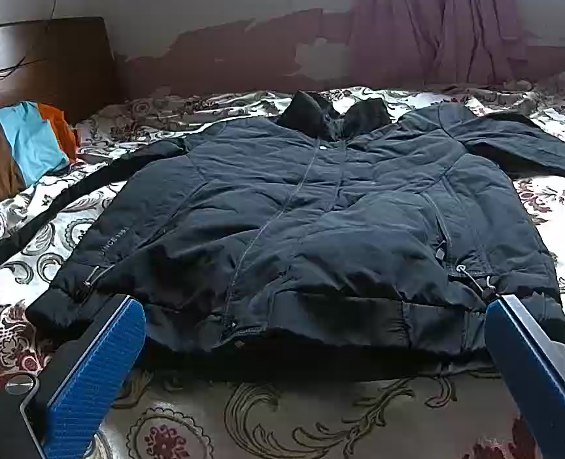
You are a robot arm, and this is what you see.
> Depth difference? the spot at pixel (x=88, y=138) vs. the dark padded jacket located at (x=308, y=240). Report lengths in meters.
0.983 m
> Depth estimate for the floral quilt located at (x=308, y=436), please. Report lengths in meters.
0.264 m
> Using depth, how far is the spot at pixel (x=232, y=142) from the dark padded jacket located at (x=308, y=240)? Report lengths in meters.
0.406 m
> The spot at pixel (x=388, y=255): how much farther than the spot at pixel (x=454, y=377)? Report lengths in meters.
0.063 m
